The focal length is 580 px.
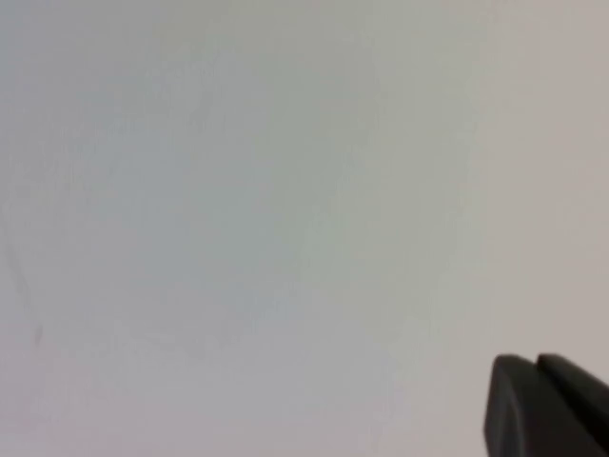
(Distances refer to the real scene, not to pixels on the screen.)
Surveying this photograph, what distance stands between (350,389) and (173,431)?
0.172 metres

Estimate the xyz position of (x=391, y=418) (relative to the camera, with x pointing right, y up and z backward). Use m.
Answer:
(0.083, -0.167, -0.545)

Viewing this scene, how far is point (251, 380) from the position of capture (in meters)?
0.542

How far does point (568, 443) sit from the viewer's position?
0.270 ft

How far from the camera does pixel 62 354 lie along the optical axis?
541 millimetres

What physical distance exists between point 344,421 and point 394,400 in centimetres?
5.0

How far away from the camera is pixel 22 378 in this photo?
54.2 centimetres

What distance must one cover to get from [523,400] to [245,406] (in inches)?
18.78

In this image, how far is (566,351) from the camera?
21.11 inches

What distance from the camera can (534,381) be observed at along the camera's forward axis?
0.330 ft

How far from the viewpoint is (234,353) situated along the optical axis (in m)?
0.539

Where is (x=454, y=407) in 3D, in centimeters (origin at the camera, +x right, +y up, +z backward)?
(14.1, -15.7, -54.5)

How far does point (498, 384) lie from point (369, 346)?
430 millimetres

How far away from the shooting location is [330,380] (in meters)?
0.541

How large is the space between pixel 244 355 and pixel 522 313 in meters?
0.259

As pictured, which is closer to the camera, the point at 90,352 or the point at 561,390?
the point at 561,390

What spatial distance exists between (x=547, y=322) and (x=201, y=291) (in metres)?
0.319

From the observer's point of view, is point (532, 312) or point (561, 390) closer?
point (561, 390)

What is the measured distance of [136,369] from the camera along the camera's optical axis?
0.543 meters

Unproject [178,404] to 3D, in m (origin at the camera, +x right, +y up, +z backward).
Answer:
(-0.118, -0.154, -0.546)
